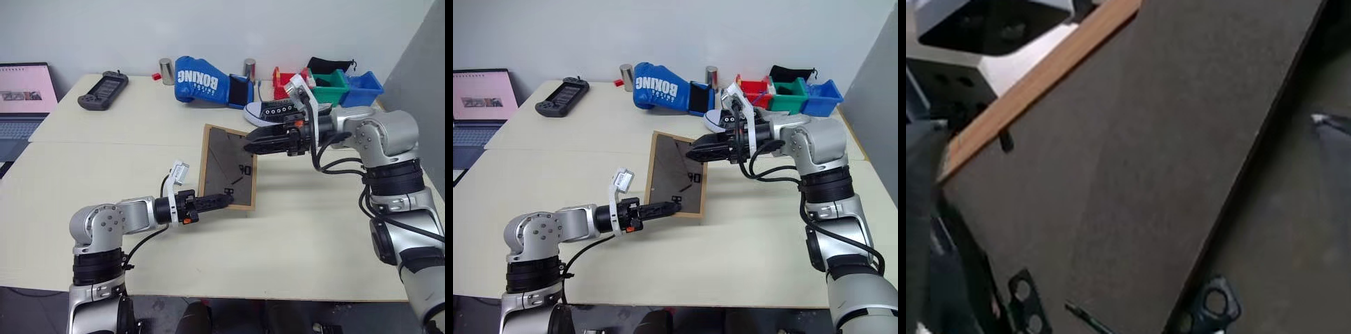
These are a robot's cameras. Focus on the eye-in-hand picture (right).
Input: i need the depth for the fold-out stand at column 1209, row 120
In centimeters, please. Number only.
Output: 17
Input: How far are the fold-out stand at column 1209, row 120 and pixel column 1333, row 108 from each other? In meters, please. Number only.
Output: 0.03
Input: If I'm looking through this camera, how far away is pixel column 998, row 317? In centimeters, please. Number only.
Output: 20
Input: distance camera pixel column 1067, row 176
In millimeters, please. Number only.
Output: 199
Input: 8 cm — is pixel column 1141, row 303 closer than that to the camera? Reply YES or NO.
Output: NO
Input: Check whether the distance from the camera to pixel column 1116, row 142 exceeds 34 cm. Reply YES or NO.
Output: NO
